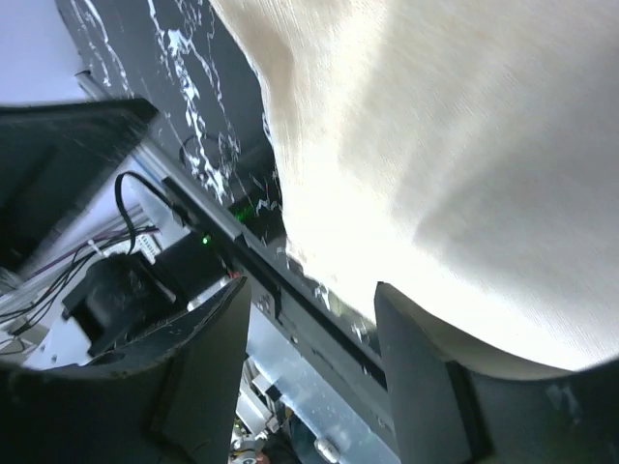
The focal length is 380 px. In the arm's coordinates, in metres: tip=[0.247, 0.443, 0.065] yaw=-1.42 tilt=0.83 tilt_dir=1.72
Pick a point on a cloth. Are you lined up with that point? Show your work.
Cloth: pixel (446, 134)
Going straight down, the gripper lands at: (394, 218)
Error right in the image ~ 0.013 m
Error up in the image ~ 0.052 m
Image right, in the arm's axes = (cos(yaw), sin(yaw)) = (cos(-1.42), sin(-1.42)) = (0.150, -0.989)
Image up, in the arm's axes = (-sin(yaw), cos(yaw)) = (0.989, 0.150)
Move = error right * image right + error up * image up = 0.013 * (0.150, -0.989) + 0.052 * (0.989, 0.150) = (0.053, -0.005) m
Goal = tip + move = (0.247, 0.443) + (0.053, -0.005) = (0.300, 0.438) m
Length of the move = sqrt(0.053**2 + (-0.005)**2) = 0.053 m
Lined up (within 0.02 m)? 0.053 >= 0.02, so no
